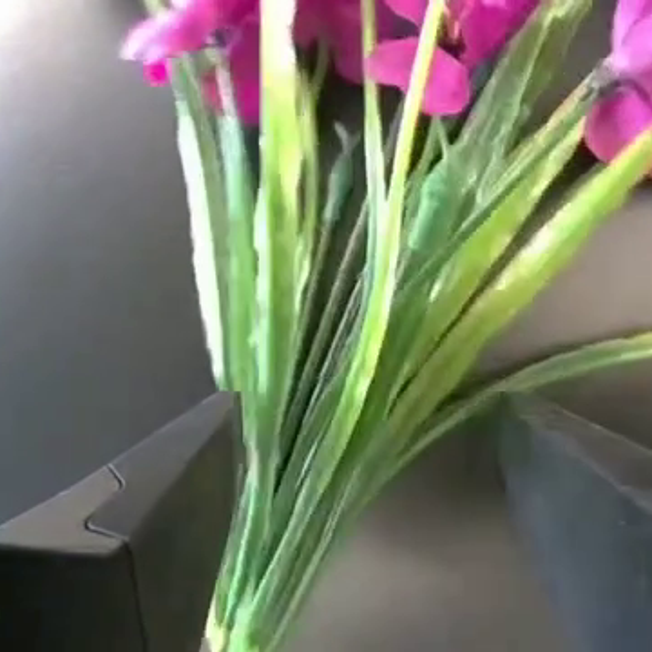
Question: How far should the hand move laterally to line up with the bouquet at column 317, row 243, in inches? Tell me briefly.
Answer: About 0.5 in to the left.

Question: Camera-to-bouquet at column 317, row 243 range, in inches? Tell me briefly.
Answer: 4.7 in, roughly.

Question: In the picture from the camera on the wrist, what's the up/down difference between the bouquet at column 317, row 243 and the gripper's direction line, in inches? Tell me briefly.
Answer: About 1.1 in up.

